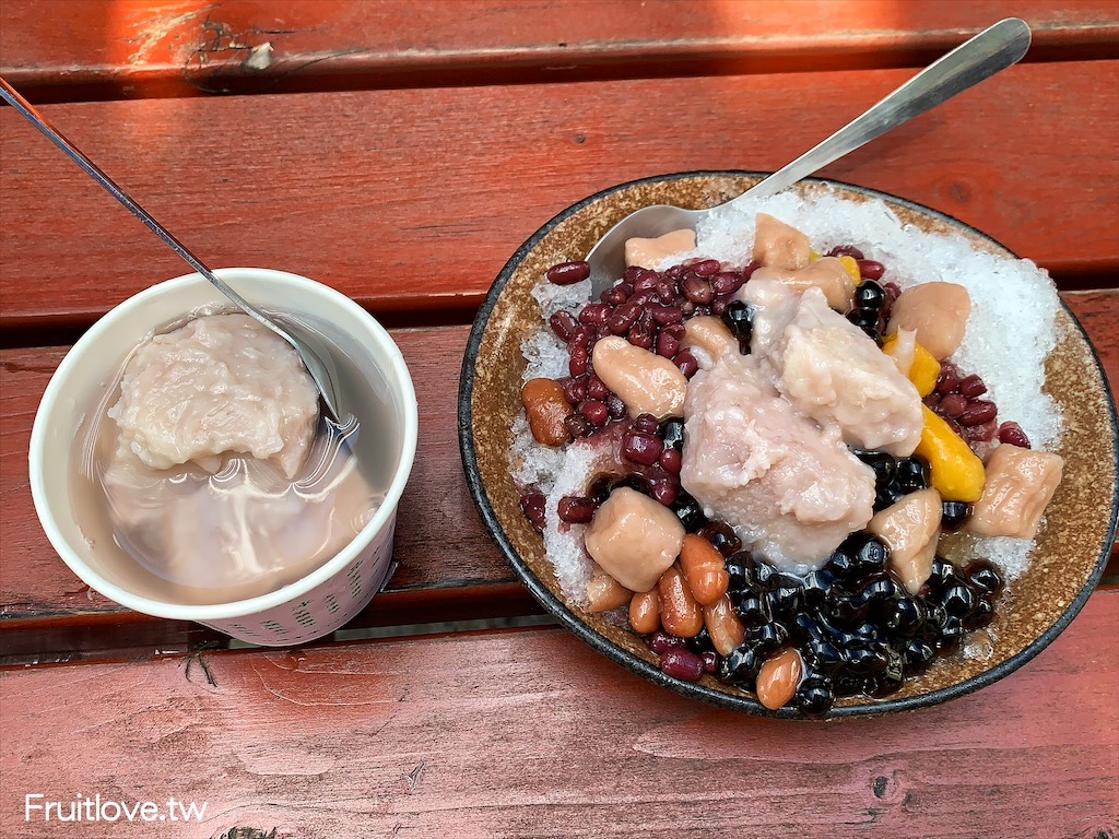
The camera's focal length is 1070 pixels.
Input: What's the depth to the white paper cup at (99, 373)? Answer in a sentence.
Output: In this image, the depth of the white paper cup at (99, 373) is roughly 29.8 centimeters.
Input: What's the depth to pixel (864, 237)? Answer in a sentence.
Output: In this image, the depth of pixel (864, 237) is roughly 37.7 centimeters.
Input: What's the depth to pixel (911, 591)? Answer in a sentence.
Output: In this image, the depth of pixel (911, 591) is roughly 32.5 centimeters.
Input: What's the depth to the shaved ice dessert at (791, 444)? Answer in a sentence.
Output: In this image, the depth of the shaved ice dessert at (791, 444) is roughly 32.2 centimeters.
